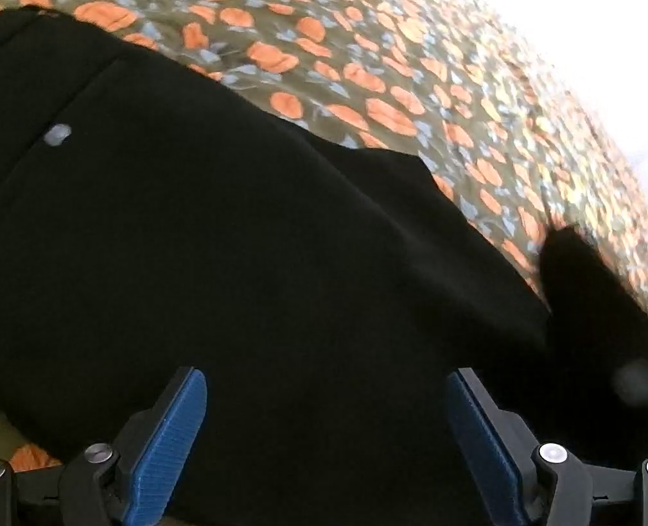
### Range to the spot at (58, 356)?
It's 12.0 cm away.

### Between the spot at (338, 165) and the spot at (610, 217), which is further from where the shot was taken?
The spot at (610, 217) lies farther out.

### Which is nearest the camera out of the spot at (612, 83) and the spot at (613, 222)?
Should be the spot at (613, 222).

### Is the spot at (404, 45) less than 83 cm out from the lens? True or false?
true

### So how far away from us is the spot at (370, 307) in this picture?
I'd say 20.2 cm.

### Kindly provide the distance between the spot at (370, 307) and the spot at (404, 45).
I get 42.9 cm.

